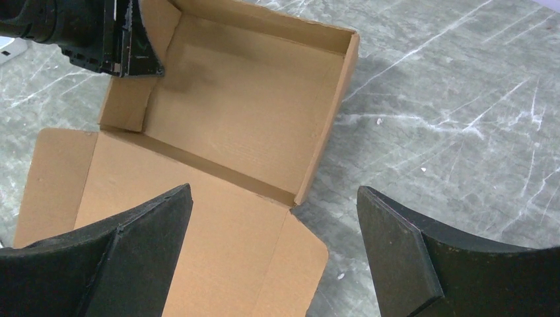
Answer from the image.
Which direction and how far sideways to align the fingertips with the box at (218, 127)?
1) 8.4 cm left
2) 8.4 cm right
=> 1
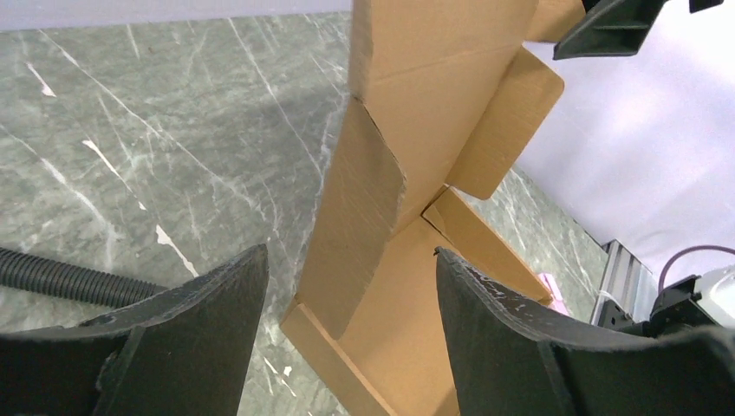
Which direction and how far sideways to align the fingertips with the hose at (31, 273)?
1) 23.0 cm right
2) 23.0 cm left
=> 2
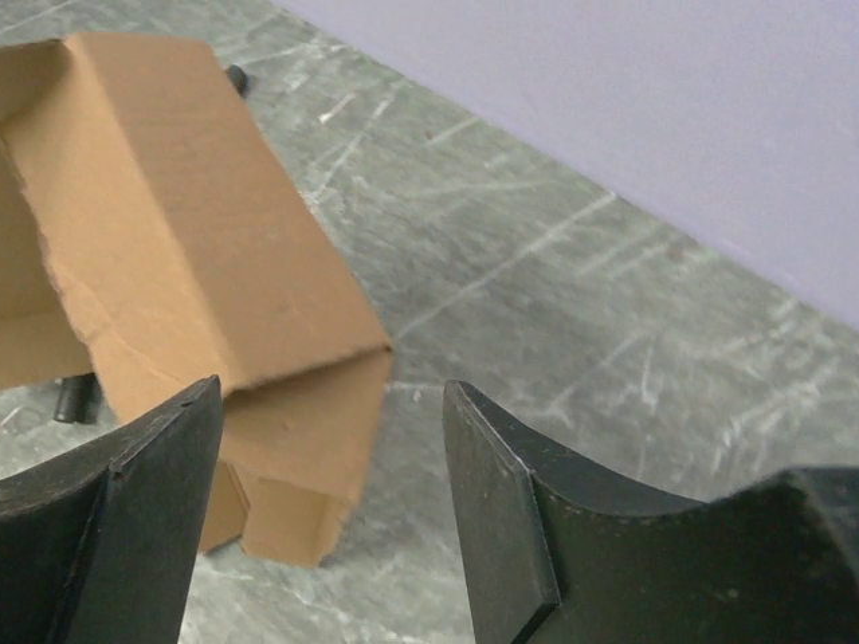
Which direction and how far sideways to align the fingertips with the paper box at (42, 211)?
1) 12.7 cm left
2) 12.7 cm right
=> 1
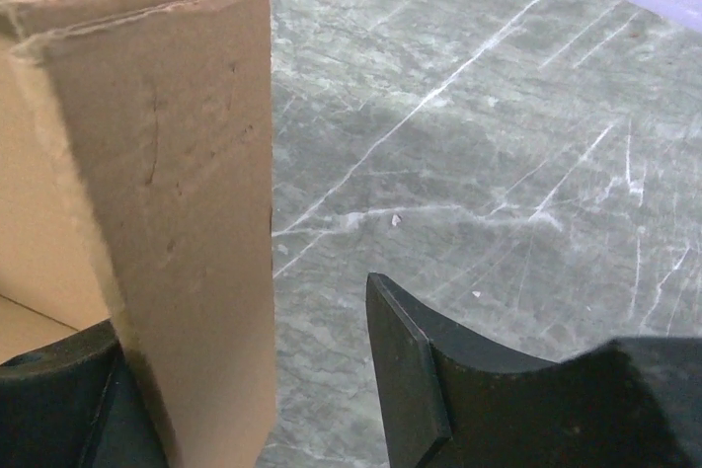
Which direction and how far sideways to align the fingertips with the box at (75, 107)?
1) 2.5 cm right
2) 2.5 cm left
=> 2
